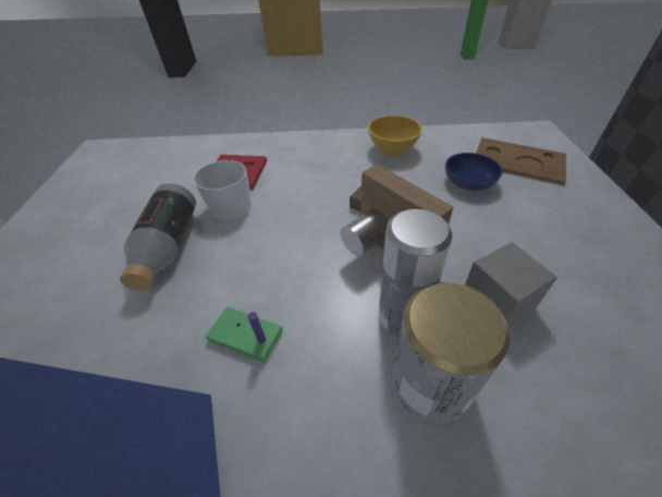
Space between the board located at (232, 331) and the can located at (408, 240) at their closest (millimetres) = 103
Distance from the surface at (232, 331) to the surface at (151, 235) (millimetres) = 151
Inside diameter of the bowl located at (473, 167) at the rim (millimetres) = 79
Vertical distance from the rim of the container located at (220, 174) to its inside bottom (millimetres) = 52
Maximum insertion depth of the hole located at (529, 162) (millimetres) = 4
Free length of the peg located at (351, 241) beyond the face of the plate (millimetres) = 46
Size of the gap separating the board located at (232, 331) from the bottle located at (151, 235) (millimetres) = 90
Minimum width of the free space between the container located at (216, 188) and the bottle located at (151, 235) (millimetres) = 9
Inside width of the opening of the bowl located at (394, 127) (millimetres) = 86
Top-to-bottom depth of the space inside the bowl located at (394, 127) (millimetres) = 40
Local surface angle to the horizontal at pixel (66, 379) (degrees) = 60
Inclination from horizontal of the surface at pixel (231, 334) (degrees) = 0
